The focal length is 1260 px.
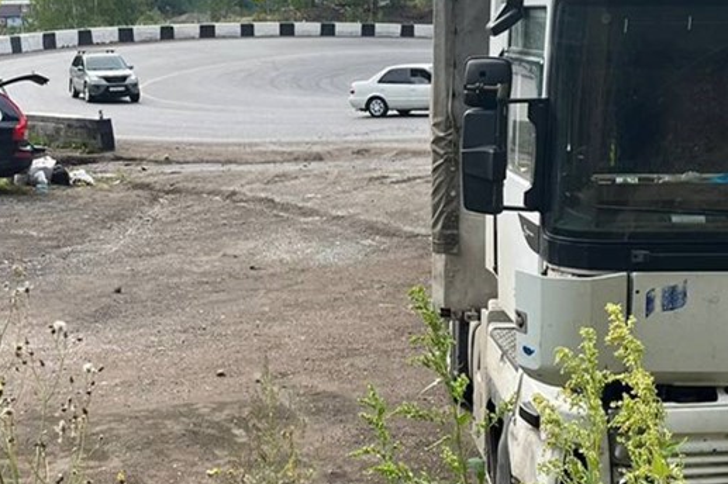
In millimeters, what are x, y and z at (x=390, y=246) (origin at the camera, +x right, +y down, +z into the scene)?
(304, 57, 14298)

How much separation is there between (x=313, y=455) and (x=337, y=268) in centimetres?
568

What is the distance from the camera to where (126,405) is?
860 cm

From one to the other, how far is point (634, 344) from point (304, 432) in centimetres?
523

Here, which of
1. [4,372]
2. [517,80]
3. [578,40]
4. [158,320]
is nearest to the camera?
[578,40]

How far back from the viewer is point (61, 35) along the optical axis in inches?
1995

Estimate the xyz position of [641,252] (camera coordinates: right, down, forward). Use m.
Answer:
(1.01, 0.04, 4.60)

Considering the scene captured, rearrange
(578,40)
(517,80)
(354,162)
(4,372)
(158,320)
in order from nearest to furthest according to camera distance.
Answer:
(578,40)
(517,80)
(4,372)
(158,320)
(354,162)

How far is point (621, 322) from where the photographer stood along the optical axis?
3.27m

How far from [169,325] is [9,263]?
11.0 feet

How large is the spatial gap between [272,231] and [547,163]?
1091cm

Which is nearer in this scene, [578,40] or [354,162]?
[578,40]

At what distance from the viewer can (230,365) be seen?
31.7 feet

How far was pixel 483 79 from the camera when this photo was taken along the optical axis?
5013mm

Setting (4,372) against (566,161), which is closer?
(566,161)

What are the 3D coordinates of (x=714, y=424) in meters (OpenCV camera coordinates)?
(1.24, 0.65, 4.45)

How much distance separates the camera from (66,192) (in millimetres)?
18688

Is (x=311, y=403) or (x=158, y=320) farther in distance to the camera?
(x=158, y=320)

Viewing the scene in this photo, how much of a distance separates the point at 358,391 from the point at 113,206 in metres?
9.25

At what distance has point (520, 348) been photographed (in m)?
4.92

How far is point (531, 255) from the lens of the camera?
5.01 m

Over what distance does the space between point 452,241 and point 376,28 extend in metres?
49.2

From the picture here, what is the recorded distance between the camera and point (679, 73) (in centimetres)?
459
